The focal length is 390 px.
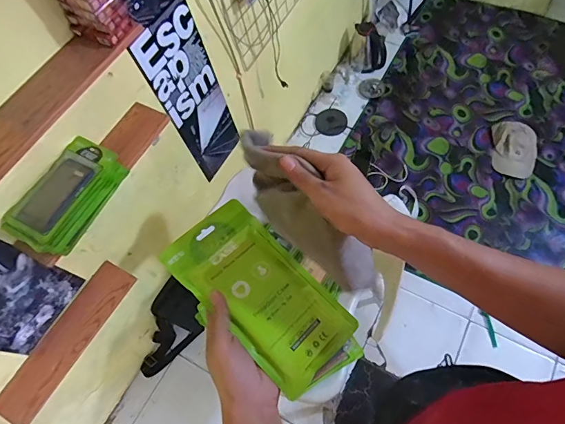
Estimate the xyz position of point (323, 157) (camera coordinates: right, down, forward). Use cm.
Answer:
(4.1, -5.4, 39.0)

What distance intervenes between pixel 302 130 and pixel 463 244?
1.51 meters

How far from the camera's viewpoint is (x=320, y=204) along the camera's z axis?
370 millimetres

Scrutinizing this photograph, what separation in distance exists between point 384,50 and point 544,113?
0.79 meters

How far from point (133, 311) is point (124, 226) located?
0.32m

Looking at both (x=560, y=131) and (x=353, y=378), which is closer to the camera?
(x=353, y=378)

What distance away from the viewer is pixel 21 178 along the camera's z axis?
0.77 meters

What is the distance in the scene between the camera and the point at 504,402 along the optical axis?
0.35 metres

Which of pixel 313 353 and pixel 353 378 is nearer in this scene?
pixel 313 353

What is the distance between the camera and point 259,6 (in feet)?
3.79

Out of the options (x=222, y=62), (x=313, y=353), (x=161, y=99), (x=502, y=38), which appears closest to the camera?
(x=313, y=353)

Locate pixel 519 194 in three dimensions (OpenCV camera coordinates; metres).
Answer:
(0.983, -0.073, 1.568)

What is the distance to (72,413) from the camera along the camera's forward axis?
4.023 feet

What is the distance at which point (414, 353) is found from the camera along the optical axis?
1.33m

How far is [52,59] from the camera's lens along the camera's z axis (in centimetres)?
69.3

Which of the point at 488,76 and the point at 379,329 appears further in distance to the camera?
the point at 488,76

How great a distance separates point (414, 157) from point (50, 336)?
1.44 metres

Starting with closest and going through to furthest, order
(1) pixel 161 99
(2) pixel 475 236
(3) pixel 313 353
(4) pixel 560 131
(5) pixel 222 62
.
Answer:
(3) pixel 313 353
(1) pixel 161 99
(5) pixel 222 62
(2) pixel 475 236
(4) pixel 560 131

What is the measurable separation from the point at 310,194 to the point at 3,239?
691 millimetres

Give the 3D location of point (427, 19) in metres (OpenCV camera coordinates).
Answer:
(0.766, -1.017, 2.030)

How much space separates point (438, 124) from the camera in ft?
5.77

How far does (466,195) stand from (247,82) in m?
0.99

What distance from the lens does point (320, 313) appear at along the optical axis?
435 mm
